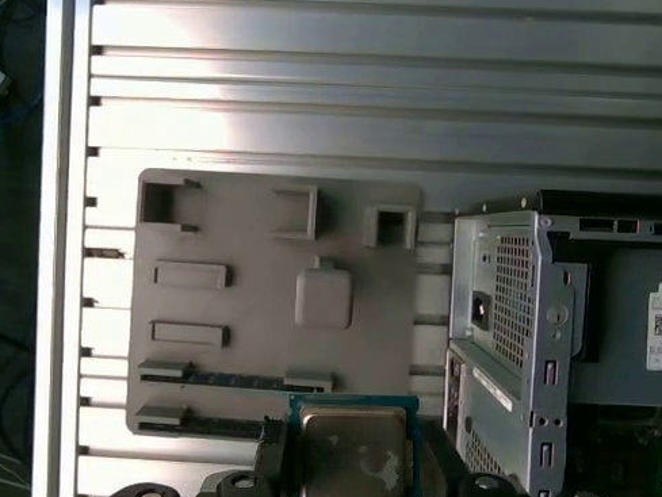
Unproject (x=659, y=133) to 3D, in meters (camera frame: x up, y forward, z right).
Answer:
(0.089, 0.414, 0.254)

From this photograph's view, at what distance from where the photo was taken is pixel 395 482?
154mm

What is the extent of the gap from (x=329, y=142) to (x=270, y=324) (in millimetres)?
148

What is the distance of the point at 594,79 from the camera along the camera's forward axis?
0.413 m

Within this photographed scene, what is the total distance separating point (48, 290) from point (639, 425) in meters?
0.462

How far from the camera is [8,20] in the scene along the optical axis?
4.038 feet

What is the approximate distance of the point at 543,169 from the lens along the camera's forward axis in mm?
415

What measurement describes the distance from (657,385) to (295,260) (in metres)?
0.244

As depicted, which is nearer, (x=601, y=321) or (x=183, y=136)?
(x=601, y=321)

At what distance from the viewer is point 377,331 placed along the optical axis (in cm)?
41.4

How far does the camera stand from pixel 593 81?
41.3cm

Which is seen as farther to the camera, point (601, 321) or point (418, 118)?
point (418, 118)

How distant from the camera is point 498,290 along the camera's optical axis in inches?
13.56

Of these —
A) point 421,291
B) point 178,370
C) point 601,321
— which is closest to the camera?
point 601,321

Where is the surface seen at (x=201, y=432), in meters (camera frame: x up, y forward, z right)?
(-0.138, 0.399, -0.097)

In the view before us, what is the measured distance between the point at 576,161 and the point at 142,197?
1.068ft

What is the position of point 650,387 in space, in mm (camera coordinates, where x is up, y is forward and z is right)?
(-68, 261, 155)

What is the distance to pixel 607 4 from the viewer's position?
0.410 meters

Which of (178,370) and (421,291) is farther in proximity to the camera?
(421,291)

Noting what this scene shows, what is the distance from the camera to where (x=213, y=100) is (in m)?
0.414

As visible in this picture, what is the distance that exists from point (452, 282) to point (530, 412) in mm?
172

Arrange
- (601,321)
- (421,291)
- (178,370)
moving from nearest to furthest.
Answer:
(601,321) → (178,370) → (421,291)

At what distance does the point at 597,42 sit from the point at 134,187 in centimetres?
37.7
